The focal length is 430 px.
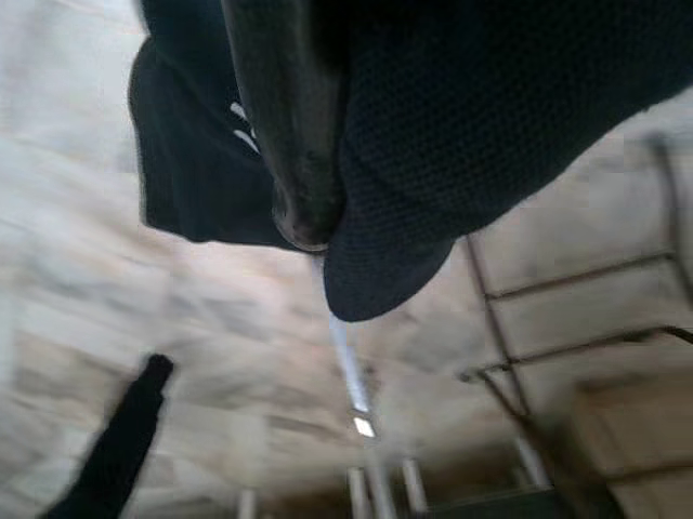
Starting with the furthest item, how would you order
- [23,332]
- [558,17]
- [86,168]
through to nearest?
[23,332] → [86,168] → [558,17]

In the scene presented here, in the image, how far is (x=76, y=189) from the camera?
30.57 inches

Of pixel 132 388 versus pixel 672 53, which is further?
pixel 132 388

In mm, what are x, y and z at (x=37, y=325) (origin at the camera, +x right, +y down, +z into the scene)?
(-664, 127, 922)

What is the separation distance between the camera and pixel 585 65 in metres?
0.059

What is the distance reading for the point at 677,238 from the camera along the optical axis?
0.925 meters

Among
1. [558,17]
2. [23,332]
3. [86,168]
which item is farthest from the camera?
[23,332]

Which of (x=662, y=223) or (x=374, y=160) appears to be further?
(x=662, y=223)

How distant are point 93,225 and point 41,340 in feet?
1.114

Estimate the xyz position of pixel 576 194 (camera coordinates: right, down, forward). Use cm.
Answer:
(45.1, -14.3, 83.7)

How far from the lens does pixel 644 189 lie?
846 mm

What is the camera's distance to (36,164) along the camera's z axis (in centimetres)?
75.6

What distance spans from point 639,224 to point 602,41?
1.024m

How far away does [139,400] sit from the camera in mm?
818

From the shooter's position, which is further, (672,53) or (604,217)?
(604,217)

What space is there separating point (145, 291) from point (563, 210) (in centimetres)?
86.8

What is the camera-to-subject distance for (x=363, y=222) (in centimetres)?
6.4

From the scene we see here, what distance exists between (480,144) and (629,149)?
2.981 feet

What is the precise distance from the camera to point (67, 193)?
2.555 ft

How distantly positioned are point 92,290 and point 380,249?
3.182ft

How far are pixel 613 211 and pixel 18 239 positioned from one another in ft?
3.830

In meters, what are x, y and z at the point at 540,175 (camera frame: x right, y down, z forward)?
(0.032, -0.015, 0.069)

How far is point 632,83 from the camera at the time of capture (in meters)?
0.062
